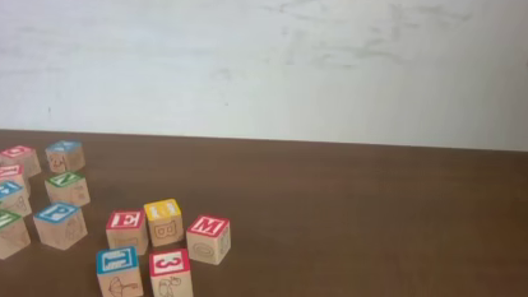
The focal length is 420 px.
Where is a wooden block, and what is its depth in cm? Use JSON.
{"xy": [117, 263], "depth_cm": 32.7}
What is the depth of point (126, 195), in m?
0.475
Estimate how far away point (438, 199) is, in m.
0.496
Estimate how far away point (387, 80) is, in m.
0.582
